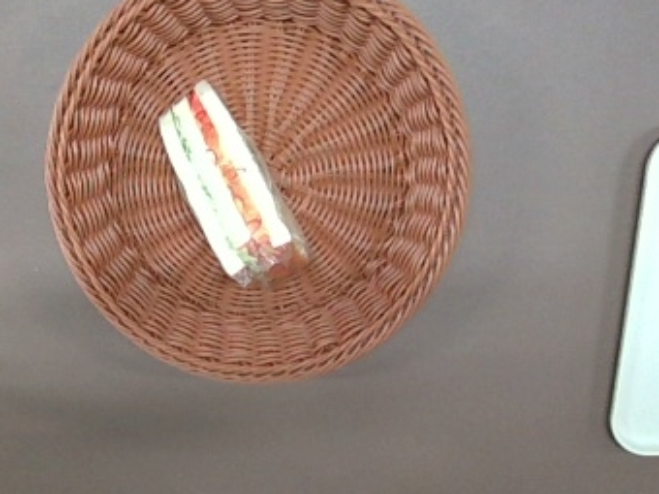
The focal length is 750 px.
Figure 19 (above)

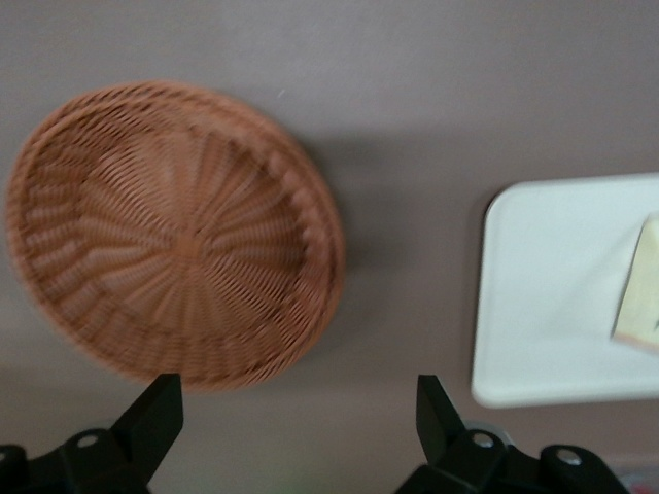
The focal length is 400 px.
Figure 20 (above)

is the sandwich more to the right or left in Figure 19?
left
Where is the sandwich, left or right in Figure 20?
right
